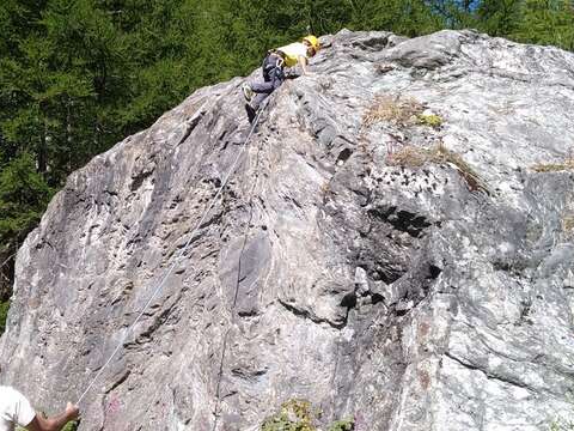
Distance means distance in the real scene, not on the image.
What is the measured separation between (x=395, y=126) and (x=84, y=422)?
4.88 metres

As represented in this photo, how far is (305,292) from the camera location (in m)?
5.98

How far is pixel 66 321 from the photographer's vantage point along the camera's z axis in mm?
8675

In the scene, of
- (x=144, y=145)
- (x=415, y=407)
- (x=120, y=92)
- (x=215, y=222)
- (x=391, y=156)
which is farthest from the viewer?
(x=120, y=92)

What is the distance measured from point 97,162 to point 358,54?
4.33 m

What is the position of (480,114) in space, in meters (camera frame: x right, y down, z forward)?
(1.97, -1.03, 6.59)

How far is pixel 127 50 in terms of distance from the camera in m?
13.8

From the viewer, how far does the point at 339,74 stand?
7743 millimetres

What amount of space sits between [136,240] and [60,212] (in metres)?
2.42

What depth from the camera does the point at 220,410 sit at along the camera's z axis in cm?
601

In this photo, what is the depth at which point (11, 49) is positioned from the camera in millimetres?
12972

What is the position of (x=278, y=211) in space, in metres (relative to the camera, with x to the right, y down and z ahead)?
(-0.09, -0.04, 6.45)

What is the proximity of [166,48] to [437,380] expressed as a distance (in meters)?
11.9

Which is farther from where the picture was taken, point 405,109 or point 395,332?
point 405,109

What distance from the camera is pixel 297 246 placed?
619 centimetres

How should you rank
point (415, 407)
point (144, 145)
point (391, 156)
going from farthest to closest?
point (144, 145), point (391, 156), point (415, 407)

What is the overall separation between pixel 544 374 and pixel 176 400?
3.52 meters

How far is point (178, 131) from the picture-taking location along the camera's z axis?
8.71 metres

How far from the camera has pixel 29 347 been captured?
30.2 feet

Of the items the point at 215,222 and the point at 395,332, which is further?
the point at 215,222

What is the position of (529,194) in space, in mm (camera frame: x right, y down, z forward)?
(2103, -182, 5628)

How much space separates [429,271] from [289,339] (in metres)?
1.48
